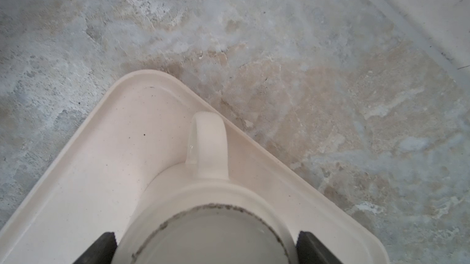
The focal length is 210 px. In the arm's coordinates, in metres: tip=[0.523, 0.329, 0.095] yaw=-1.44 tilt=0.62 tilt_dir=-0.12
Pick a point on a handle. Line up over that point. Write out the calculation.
Handle: pixel (207, 143)
Spot straight below the gripper: (202, 245)
Error right in the picture ~ 0.003 m
Error up in the picture ~ 0.043 m
Picture right, in the arm's axes = (cos(yaw), sin(yaw)) = (cos(-1.44), sin(-1.44)) = (0.130, -0.991)
Picture up, in the arm's axes = (-sin(yaw), cos(yaw)) = (0.991, 0.130)
Move = error right * picture right + error up * picture up = 0.003 * (0.130, -0.991) + 0.043 * (0.991, 0.130) = (0.043, 0.003) m
Goal = tip + move = (0.523, 0.329) + (0.043, 0.003) = (0.566, 0.332) m
Length of the move = sqrt(0.043**2 + 0.003**2) = 0.043 m
Already lined up (within 0.02 m)? 0.043 >= 0.02, so no
